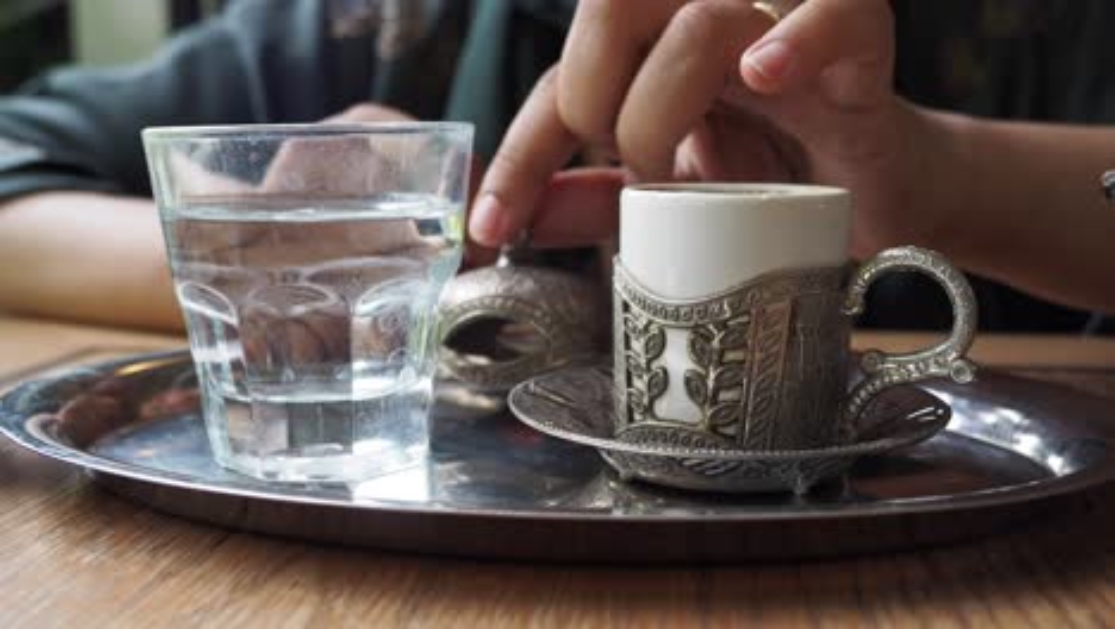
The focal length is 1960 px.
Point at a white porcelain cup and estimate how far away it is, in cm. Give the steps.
Position in the image: (754, 318)
Edge pixels: (615, 294), (968, 346)
Span in pixels = sqrt((968 - 615)^2 + (346 - 294)^2) = 357 px
Physical span ≈ 8.9 cm
Depth = focal length * physical span / span in pixels = 1960 * 8.9 / 357 = 48.9 cm
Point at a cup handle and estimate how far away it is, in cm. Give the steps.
Position in the image: (918, 360)
Edge pixels: (851, 434), (942, 256)
Span in pixels = sqrt((942 - 851)^2 + (434 - 256)^2) = 200 px
Physical span ≈ 5.0 cm
Depth = focal length * physical span / span in pixels = 1960 * 5.0 / 200 = 49.0 cm
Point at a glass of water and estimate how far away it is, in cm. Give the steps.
Position in the image: (315, 284)
Edge pixels: (306, 127), (325, 480)
Span in pixels = sqrt((325 - 306)^2 + (480 - 127)^2) = 354 px
Physical span ≈ 9.3 cm
Depth = focal length * physical span / span in pixels = 1960 * 9.3 / 354 = 51.5 cm
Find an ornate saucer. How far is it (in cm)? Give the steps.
Position in the image: (713, 465)
Edge pixels: (513, 408), (942, 427)
Span in pixels = sqrt((942 - 513)^2 + (427 - 408)^2) = 429 px
Physical span ≈ 11.1 cm
Depth = focal length * physical span / span in pixels = 1960 * 11.1 / 429 = 50.7 cm
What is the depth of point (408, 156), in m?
0.52
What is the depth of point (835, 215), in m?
0.49
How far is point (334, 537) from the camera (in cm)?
45.9
